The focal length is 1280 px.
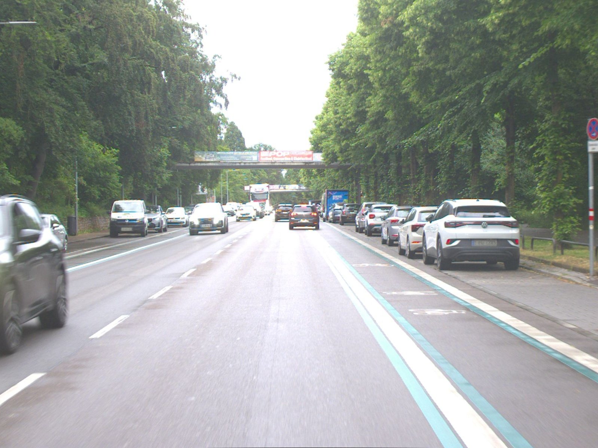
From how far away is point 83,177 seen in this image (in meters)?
68.7

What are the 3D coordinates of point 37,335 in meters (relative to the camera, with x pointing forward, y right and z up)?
(13.58, -2.77, -1.17)

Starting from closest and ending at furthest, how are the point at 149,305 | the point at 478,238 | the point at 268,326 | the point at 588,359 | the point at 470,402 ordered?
1. the point at 470,402
2. the point at 588,359
3. the point at 268,326
4. the point at 149,305
5. the point at 478,238

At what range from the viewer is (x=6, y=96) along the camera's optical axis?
2309 inches

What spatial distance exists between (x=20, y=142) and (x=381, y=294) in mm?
35230

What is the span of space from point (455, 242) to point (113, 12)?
3286 cm

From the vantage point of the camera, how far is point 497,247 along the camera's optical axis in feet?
94.2

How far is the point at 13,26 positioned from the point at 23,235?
4039cm

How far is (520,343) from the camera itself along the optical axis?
45.6ft

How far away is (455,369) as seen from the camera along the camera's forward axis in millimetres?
11739

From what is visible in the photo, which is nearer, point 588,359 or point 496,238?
point 588,359

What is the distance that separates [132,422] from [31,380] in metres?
2.48

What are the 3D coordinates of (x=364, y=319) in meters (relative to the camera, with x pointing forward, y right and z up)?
(16.74, 0.86, -1.24)

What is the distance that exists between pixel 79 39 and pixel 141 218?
15.0m

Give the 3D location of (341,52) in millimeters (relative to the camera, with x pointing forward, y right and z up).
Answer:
(67488, 2229, 8984)

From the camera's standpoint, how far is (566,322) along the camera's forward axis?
16605mm

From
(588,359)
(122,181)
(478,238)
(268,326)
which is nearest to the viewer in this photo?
(588,359)

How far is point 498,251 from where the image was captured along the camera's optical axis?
93.2ft

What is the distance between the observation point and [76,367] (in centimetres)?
1181

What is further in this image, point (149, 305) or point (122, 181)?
point (122, 181)

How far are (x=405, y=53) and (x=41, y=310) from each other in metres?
36.3

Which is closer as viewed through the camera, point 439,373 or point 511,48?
point 439,373

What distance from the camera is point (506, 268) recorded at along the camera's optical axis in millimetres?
29815
